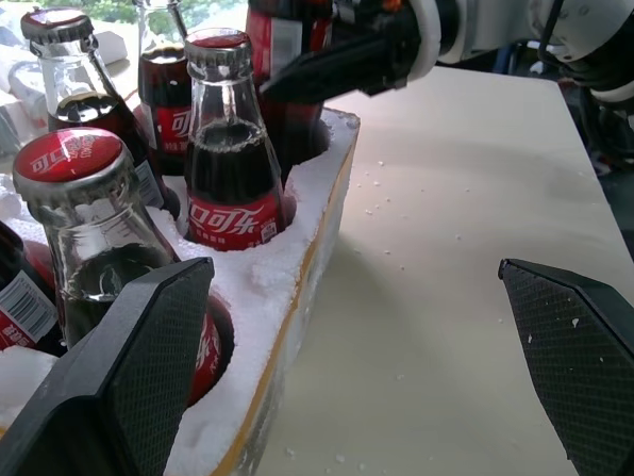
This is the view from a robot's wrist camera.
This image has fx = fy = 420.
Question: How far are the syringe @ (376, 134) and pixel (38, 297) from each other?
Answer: I can't see the syringe here.

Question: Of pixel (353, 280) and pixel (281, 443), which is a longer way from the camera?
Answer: Pixel (353, 280)

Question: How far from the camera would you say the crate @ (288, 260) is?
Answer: Approx. 18.4 centimetres

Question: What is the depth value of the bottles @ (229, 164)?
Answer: Approx. 19.4 centimetres

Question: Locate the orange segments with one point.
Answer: I don't see the orange segments anywhere in the frame.

